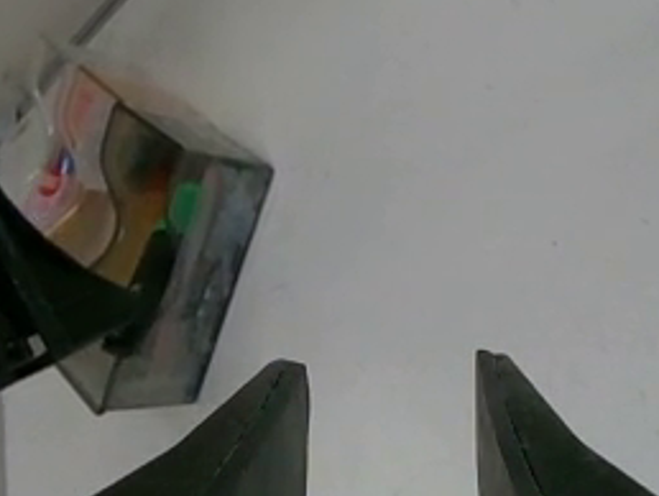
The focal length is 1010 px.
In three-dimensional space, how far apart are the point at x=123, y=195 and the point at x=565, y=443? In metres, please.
Roughly 0.505 metres
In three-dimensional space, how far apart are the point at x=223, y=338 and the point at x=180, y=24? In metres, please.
Roughly 0.219 metres
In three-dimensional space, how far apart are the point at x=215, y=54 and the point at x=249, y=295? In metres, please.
Roughly 0.159 metres
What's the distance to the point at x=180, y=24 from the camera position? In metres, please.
Roughly 0.670 metres
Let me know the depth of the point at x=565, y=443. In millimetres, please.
Roughly 105 millimetres
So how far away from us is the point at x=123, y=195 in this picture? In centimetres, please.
Roughly 58.7 centimetres
